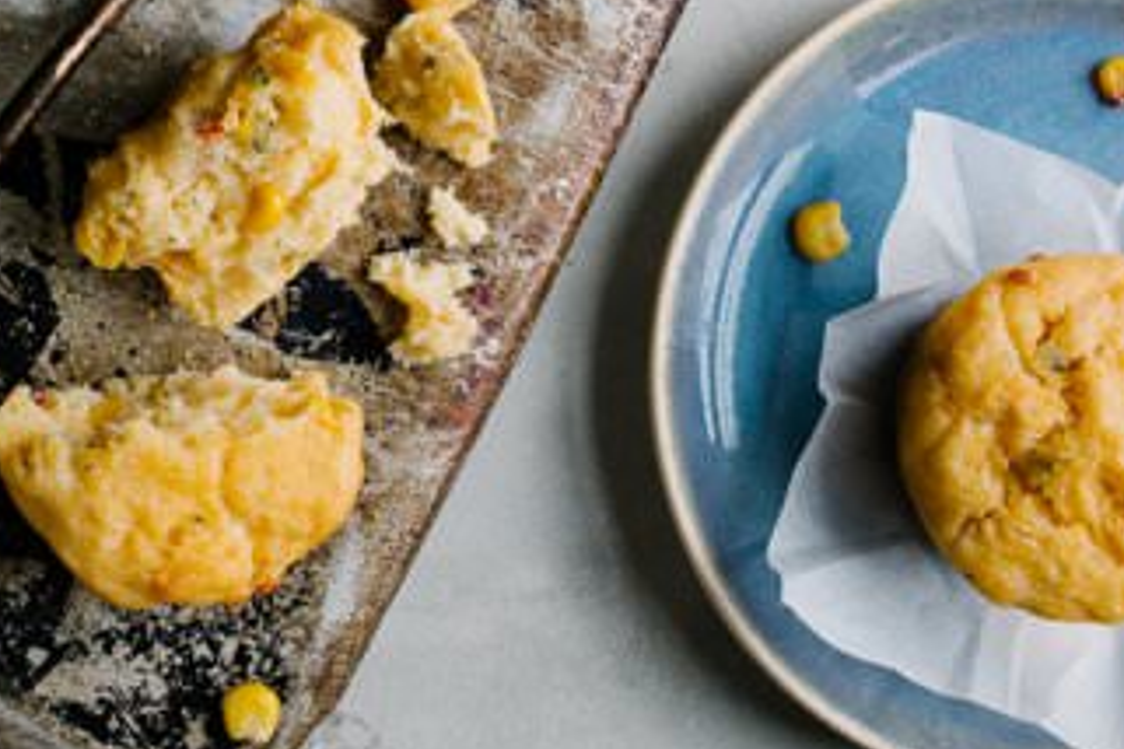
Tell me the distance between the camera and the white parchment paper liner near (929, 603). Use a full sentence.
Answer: The range from the camera to the white parchment paper liner near (929, 603) is 61.5cm.
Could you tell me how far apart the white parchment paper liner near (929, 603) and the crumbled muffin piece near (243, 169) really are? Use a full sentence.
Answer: A string stretched from the white parchment paper liner near (929, 603) to the crumbled muffin piece near (243, 169) would measure 16.5cm.
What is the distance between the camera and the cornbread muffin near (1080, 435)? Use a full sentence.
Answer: From the lens, the cornbread muffin near (1080, 435) is about 59.1cm away.
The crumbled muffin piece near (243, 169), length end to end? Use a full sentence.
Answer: The longest measurement of the crumbled muffin piece near (243, 169) is around 6.2cm.
